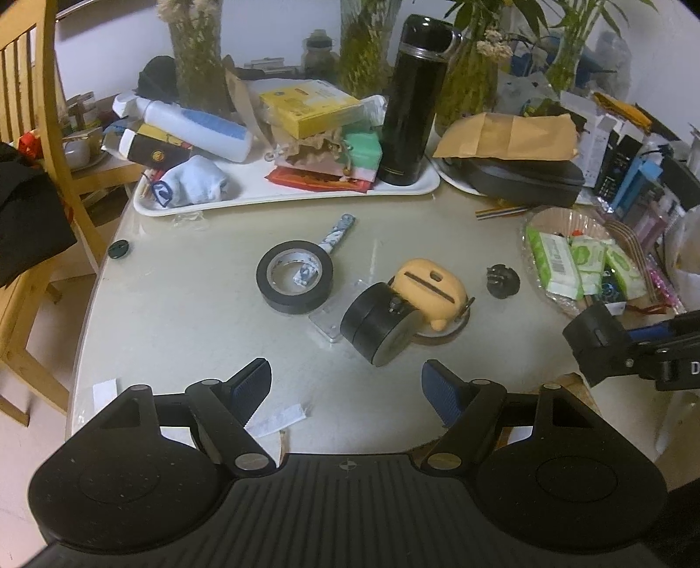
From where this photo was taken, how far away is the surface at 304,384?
~25.4 cm
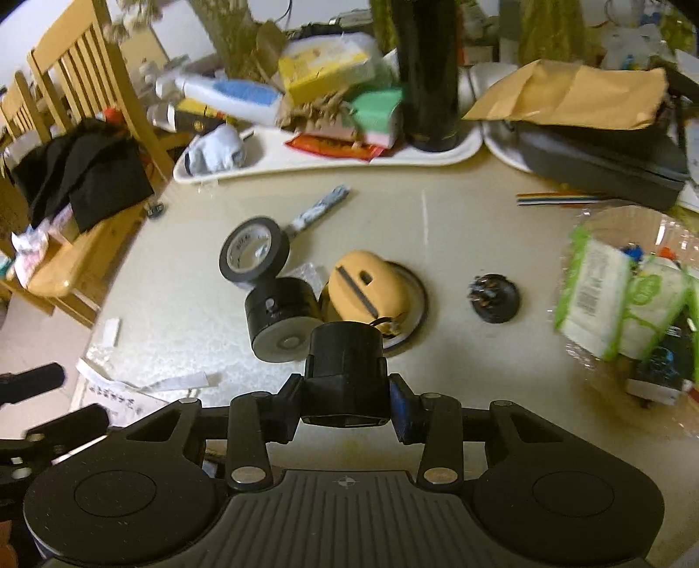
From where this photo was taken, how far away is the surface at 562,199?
~26.9 cm
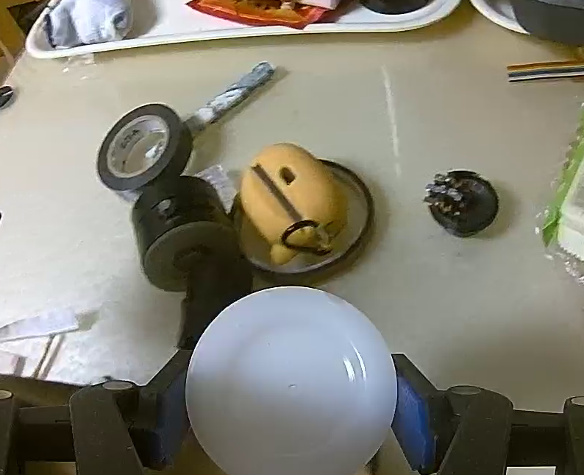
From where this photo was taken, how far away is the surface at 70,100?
~45.5 cm
